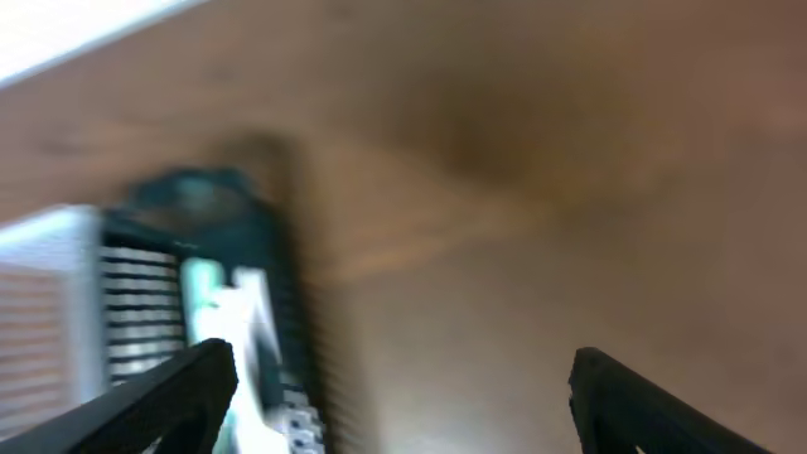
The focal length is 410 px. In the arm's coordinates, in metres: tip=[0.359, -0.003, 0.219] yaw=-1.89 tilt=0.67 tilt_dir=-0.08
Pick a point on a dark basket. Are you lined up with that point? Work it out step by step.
Dark basket: at (285, 280)
Where the gripper would land if lowered straight down: (454, 335)
Error right in the picture ≈ -0.136 m
Error up in the picture ≈ 0.041 m
Picture right, in the arm's axes = (cos(yaw), sin(yaw)) = (cos(-1.89), sin(-1.89)) = (-0.314, -0.949)
Picture up, in the arm's axes = (-sin(yaw), cos(yaw)) = (0.949, -0.314)
Move = error right × picture right + error up × picture up = -0.136 × (-0.314, -0.949) + 0.041 × (0.949, -0.314) = (0.082, 0.116) m
Target = tip + move = (0.359, -0.003) + (0.082, 0.116) = (0.441, 0.113) m
Distance to move = √(0.082² + 0.116²) = 0.142 m
Lined up (within 0.02 m)? 0.142 ≥ 0.02, so no
